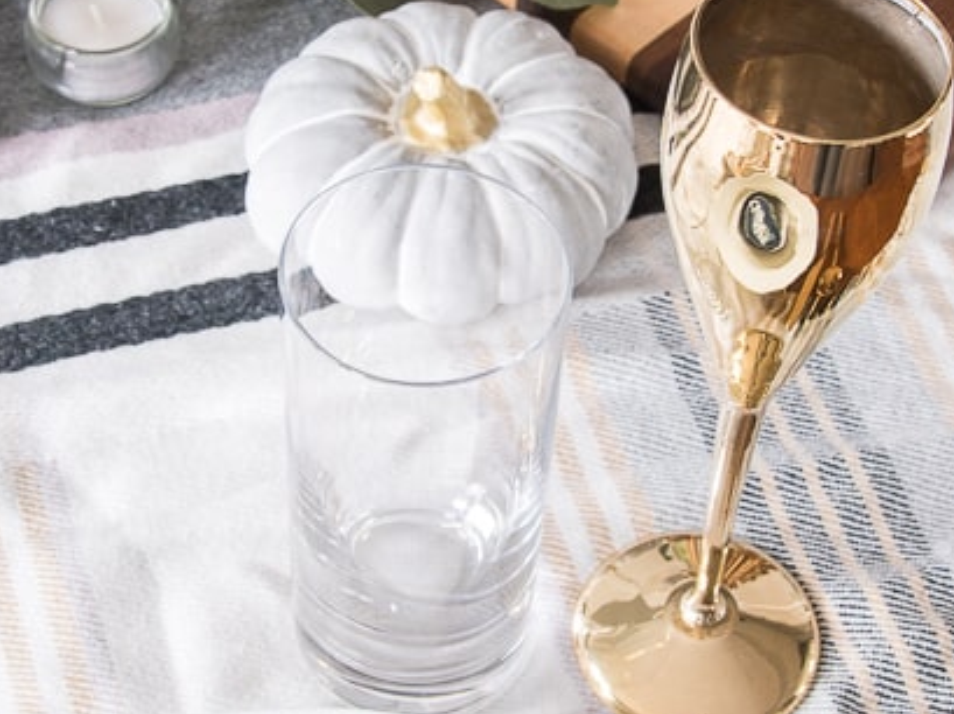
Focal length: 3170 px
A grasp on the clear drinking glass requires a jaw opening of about 7 centimeters.
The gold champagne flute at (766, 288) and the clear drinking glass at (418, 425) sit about 11 centimeters from each other.
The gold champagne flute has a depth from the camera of 75 centimeters.
